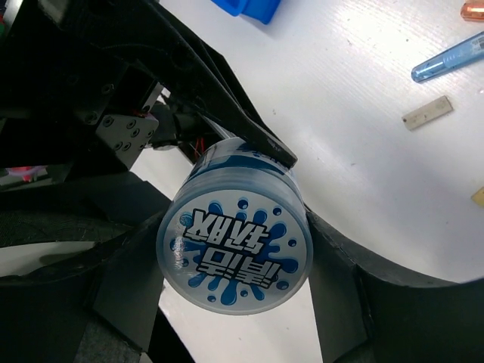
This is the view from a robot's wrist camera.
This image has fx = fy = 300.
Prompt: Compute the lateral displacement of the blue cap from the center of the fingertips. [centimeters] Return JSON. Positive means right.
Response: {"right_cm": 2.9}

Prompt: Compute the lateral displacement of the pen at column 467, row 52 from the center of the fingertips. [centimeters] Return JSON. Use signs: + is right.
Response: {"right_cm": 25.6}

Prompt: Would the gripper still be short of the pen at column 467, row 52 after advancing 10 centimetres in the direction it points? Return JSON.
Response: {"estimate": true}

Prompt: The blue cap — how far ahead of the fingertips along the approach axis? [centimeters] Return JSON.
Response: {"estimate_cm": 42.7}

